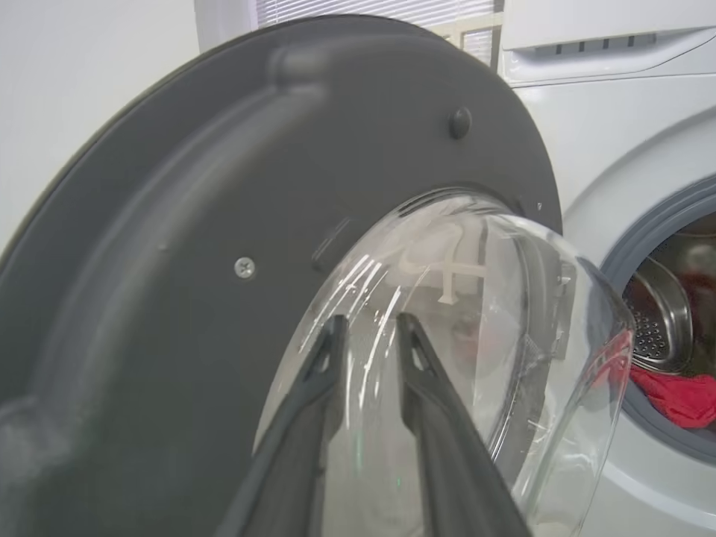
Give the depth of the spot at pixel (656, 228) relative to the camera.
A: 19.0 centimetres
B: 35.1 centimetres
B
How far is the spot at pixel (569, 84) from where the picture was taken?
A: 17.9 centimetres
B: 36.1 centimetres
B
camera to the spot at pixel (693, 103) distance pls
A: 60.2 centimetres
B: 236.0 centimetres
C: 30.4 centimetres
D: 119.2 centimetres
C
From the spot at pixel (667, 444), how far is the spot at pixel (693, 103)?
A: 37.5 centimetres
B: 108.2 centimetres
C: 63.7 centimetres
A
Pick the nearer of the spot at pixel (594, 142) and the spot at pixel (690, 312).
A: the spot at pixel (594, 142)
B: the spot at pixel (690, 312)
A
How far does the camera sit from the spot at pixel (614, 506)?
A: 5.9 centimetres
B: 41.8 centimetres
C: 11.3 centimetres
D: 21.7 centimetres
B
How far from the camera would you say the spot at pixel (667, 444) is?
A: 38.5 centimetres
B: 72.7 centimetres
C: 20.4 centimetres
A
